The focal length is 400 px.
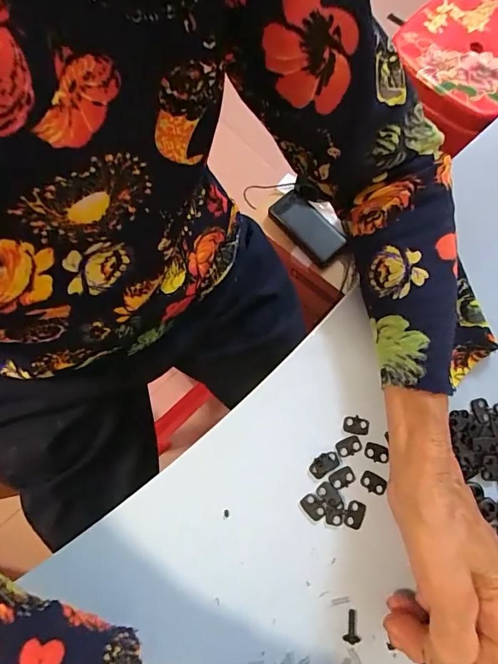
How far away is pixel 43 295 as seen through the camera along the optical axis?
29.2 cm

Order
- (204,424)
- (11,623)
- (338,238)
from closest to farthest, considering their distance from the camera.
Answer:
(11,623)
(338,238)
(204,424)

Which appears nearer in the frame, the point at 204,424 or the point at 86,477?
the point at 86,477

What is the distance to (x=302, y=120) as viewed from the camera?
10.25 inches

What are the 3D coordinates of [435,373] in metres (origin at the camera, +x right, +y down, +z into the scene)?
(0.121, 0.027, 0.263)

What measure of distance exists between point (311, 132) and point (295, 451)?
0.742 feet

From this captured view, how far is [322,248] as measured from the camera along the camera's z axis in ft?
2.508

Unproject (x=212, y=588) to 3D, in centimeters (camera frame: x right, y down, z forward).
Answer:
(-2.6, 17.9, 28.2)

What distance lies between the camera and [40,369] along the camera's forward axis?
376 mm

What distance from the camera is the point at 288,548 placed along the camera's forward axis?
0.289 metres

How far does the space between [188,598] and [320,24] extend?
0.361m

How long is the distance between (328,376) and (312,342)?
3.0 cm

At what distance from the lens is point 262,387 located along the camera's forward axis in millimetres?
317

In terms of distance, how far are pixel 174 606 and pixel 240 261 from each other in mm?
324

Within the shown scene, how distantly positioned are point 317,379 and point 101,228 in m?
0.192

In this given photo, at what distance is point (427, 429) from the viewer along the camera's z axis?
250 mm

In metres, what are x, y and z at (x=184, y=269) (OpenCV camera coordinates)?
(-0.065, -0.063, 0.411)

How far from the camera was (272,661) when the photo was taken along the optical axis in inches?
10.61

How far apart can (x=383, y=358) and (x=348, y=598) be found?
0.167m

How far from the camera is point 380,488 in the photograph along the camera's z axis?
0.973ft

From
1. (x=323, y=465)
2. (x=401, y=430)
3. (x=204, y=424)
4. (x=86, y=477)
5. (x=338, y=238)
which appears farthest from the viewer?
(x=204, y=424)

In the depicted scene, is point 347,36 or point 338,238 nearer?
point 347,36
